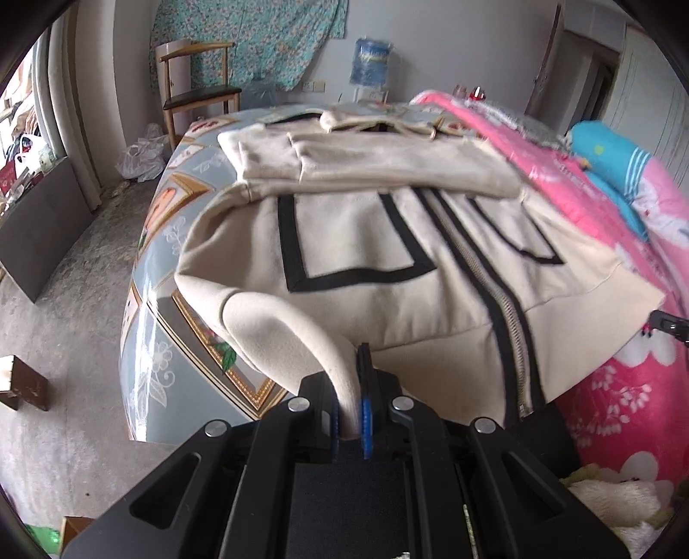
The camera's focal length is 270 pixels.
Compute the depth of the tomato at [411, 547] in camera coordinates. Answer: I can't find the tomato in this picture.
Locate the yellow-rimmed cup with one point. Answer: I don't see a yellow-rimmed cup.
With the surface at [227, 191] as zero, what's the depth of the surface at [559, 229]? Answer: 87 mm.
Distance of the jacket at [388, 258] from the lens? Answer: 216 mm.
